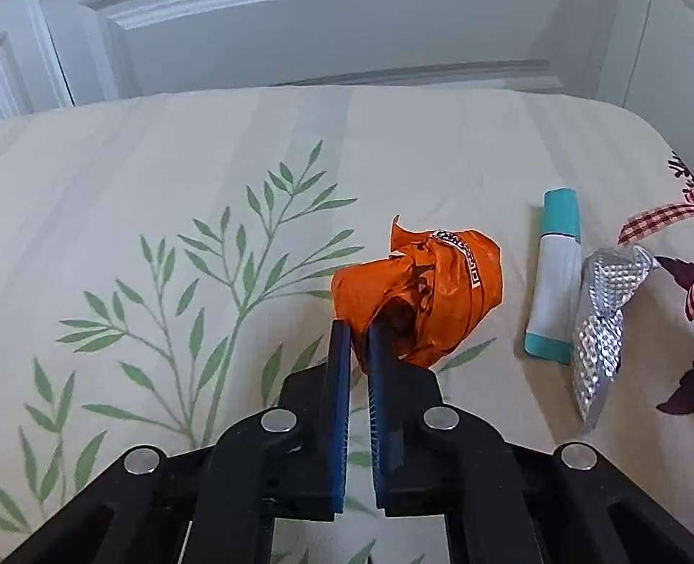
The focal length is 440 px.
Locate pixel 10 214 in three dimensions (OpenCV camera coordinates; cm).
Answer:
(-21.3, -3.4, 21.7)

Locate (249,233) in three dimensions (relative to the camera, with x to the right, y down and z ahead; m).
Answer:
(-0.045, -0.022, 0.199)

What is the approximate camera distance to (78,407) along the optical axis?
0.143 m

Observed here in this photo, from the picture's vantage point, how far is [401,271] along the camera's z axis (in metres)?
0.112

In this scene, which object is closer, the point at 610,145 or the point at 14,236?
the point at 14,236

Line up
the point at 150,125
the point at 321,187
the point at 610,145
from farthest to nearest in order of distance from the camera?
1. the point at 150,125
2. the point at 610,145
3. the point at 321,187

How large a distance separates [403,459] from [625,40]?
72.6cm

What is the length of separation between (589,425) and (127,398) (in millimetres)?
164

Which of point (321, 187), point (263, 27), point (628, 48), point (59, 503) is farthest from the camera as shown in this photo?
point (628, 48)

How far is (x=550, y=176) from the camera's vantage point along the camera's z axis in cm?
21.8

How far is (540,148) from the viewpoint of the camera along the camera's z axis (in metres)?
0.235

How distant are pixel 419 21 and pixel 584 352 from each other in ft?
1.598

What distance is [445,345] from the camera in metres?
0.119

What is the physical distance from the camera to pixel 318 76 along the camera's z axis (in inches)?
19.91

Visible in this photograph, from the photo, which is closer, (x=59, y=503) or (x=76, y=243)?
(x=59, y=503)

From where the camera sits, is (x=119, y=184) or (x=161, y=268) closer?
(x=161, y=268)

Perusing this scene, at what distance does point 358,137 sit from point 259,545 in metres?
0.227

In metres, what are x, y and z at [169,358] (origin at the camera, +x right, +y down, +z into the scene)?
(-0.067, 0.030, 0.158)

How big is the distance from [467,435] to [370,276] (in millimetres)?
53

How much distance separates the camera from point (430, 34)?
49.3 cm

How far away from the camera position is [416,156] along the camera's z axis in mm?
232

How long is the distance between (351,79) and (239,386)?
0.474 meters

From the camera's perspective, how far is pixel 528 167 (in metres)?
0.224
